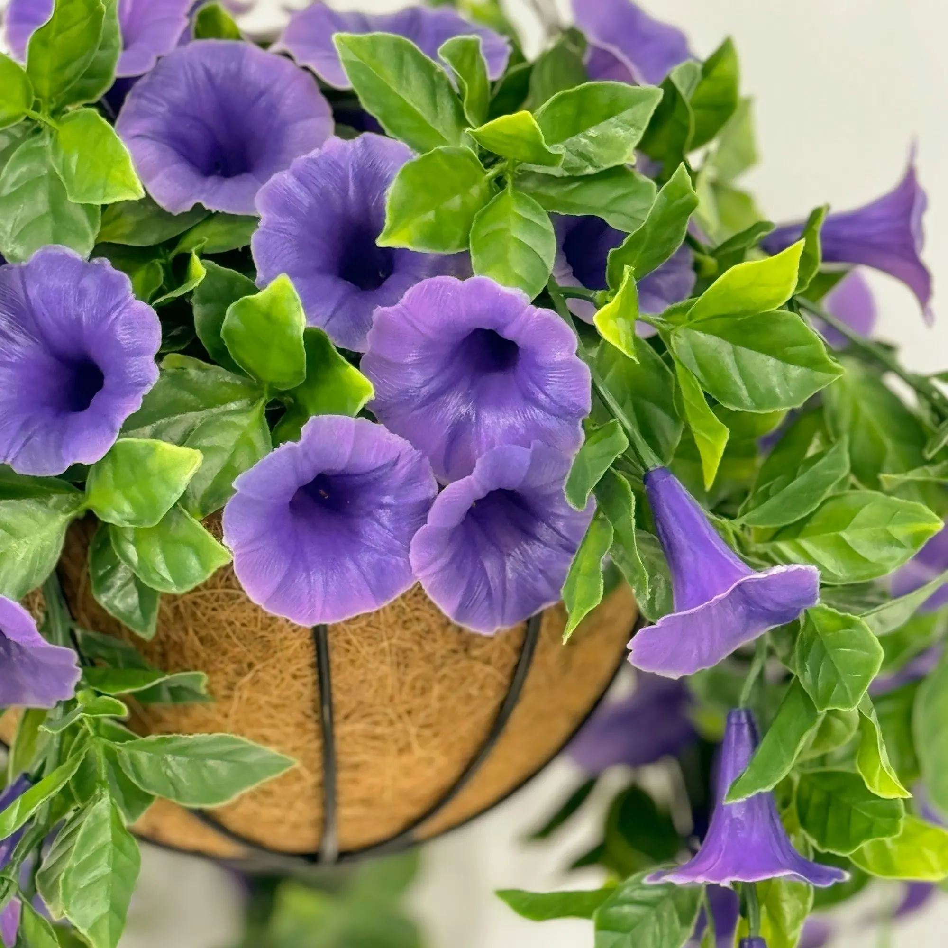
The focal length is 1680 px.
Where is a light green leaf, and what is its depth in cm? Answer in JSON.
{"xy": [199, 766], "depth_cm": 58.5}
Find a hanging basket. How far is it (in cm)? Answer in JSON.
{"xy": [363, 713], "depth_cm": 64.3}
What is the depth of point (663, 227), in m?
0.569
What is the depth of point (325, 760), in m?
0.652
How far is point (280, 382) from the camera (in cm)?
56.1
